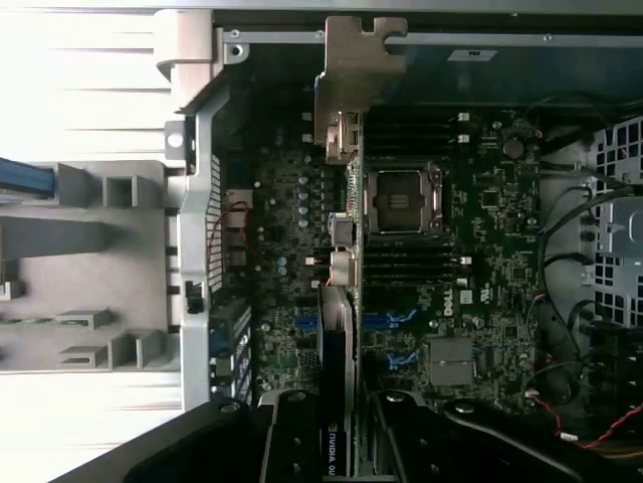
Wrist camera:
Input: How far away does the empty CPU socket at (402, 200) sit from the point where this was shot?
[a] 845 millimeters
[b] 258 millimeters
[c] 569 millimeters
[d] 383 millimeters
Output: d
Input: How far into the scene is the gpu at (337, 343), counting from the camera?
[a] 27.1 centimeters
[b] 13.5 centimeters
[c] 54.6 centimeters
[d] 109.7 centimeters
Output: b
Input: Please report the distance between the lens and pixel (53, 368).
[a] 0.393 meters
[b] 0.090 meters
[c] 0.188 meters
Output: a
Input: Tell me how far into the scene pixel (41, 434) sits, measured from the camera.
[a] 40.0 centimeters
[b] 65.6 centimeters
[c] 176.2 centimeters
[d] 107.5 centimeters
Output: a
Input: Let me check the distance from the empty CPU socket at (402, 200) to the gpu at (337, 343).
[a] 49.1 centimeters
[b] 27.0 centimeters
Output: b
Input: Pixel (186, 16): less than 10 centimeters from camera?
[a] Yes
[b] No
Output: b
